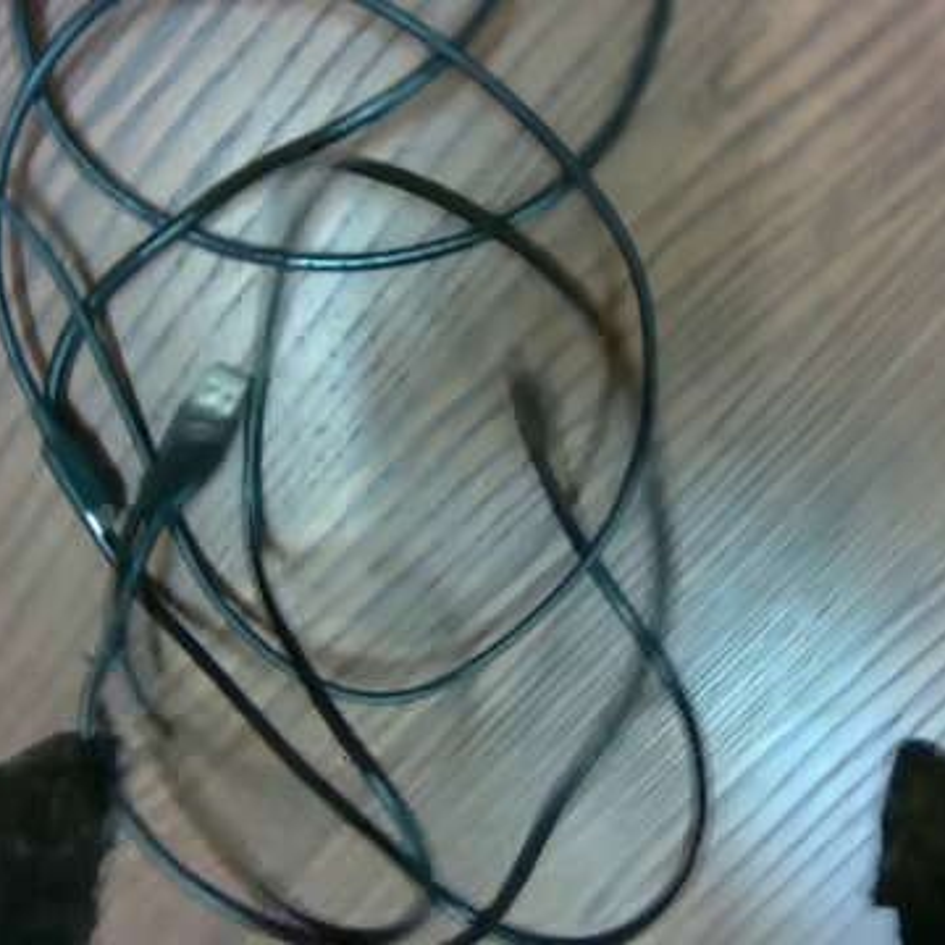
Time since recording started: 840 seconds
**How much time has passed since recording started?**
840 seconds

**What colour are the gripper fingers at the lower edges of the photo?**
Black

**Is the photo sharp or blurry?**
The photo is somewhat blurry, with soft detail.

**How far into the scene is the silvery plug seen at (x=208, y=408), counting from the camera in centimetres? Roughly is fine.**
25 cm.

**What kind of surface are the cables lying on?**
A wood-grain surface

